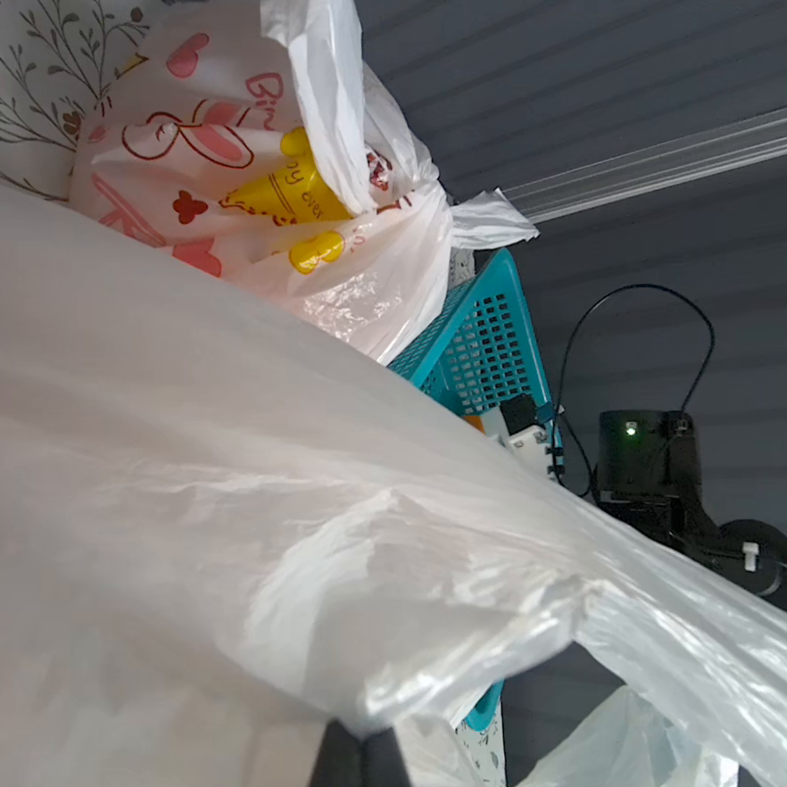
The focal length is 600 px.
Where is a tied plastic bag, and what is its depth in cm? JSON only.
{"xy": [251, 157], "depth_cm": 30.2}
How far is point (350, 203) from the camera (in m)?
0.283
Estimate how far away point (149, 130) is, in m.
0.303
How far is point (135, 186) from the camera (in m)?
0.296
